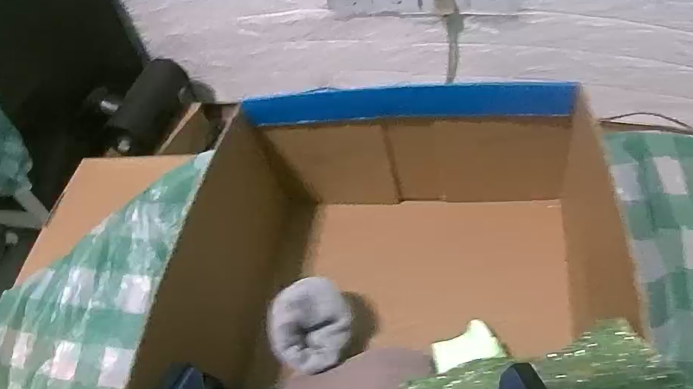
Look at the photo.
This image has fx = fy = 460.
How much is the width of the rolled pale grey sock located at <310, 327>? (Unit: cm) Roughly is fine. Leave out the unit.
5
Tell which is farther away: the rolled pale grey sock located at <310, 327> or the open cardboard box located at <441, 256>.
open cardboard box
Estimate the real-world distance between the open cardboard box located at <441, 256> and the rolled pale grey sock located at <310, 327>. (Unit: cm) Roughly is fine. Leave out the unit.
11
